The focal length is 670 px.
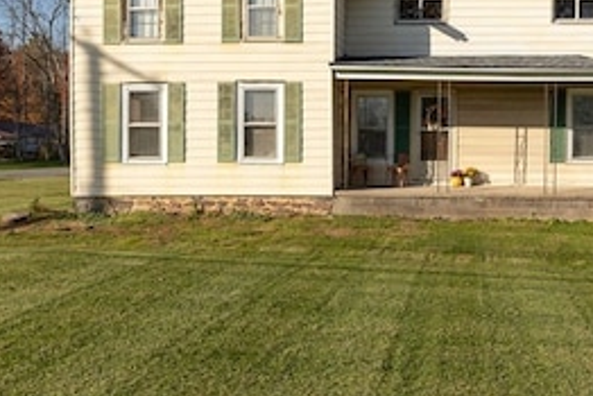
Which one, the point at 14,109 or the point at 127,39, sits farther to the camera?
the point at 14,109

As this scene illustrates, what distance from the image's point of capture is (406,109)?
49.3 feet

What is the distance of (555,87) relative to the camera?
13636mm

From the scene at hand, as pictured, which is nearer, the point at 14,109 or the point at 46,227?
the point at 46,227

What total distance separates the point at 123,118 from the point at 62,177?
2245 centimetres

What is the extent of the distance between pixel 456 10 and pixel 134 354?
11.3m

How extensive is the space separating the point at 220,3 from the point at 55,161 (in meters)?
47.8

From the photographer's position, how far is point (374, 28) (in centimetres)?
1513

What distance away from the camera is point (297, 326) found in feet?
21.9

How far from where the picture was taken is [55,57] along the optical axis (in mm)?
63234

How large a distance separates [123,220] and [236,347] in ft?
28.4

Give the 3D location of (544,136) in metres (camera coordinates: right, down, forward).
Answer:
(5.54, -1.37, 14.25)

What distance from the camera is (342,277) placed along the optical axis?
8.81 meters

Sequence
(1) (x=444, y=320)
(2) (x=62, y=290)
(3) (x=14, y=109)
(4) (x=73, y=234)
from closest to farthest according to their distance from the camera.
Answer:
(1) (x=444, y=320) < (2) (x=62, y=290) < (4) (x=73, y=234) < (3) (x=14, y=109)

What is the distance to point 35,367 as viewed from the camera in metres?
5.82

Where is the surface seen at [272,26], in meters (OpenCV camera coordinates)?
(-0.40, -3.58, 14.26)

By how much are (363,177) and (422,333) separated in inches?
365

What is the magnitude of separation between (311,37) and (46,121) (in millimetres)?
58617

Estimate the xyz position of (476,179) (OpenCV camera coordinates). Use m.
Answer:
(4.06, -0.41, 14.69)

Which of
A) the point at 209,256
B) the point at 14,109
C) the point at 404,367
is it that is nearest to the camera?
the point at 404,367

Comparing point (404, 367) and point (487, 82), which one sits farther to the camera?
point (487, 82)

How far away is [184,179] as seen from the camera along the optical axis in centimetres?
1498

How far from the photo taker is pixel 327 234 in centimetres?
1203
